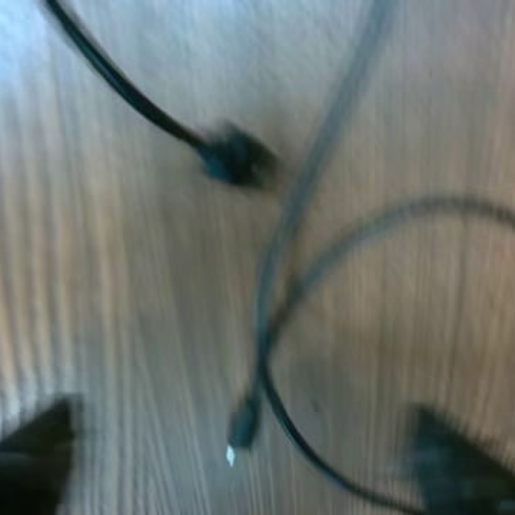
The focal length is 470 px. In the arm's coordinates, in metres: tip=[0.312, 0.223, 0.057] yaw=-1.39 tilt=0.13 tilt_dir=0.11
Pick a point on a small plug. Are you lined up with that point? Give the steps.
Small plug: at (243, 421)
Spot straight below the gripper: (246, 289)
Gap right in the picture ≈ 0.000 m
Gap up in the picture ≈ -0.056 m
Picture right, in the arm's axes = (cos(yaw), sin(yaw)) = (cos(-1.39), sin(-1.39)) = (0.180, -0.984)
Picture up, in the arm's axes = (-sin(yaw), cos(yaw)) = (0.984, 0.180)
Move = gap right × picture right + gap up × picture up = 0.000 × (0.180, -0.984) + (-0.056) × (0.984, 0.180) = (-0.055, -0.010) m
Goal = tip + move = (0.312, 0.223) + (-0.055, -0.010) = (0.257, 0.213) m
Distance to move = √((-0.055)² + (-0.010)²) = 0.056 m
Lined up (within 0.02 m)? 0.056 ≥ 0.02, so no
